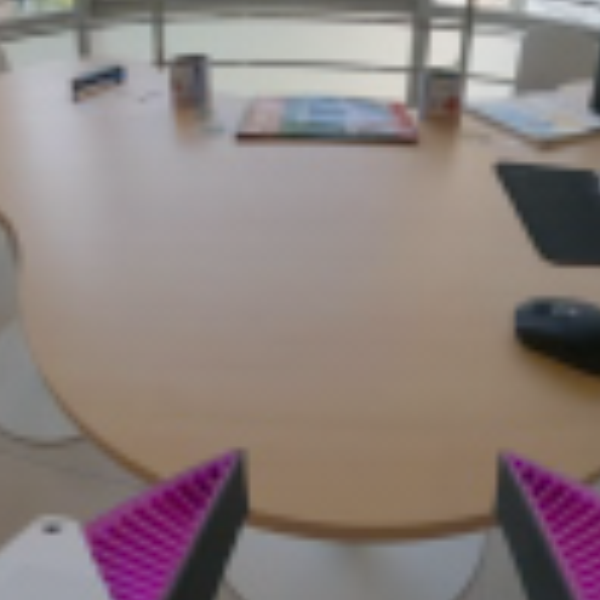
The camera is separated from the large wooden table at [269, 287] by 0.49m.
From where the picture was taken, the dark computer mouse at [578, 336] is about 0.39m away.
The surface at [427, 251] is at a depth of 0.53m.
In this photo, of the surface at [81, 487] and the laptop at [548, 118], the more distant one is the surface at [81, 487].
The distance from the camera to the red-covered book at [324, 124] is 0.80m.
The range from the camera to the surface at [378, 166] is 0.69m.
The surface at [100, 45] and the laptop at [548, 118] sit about 2.11m from each other.
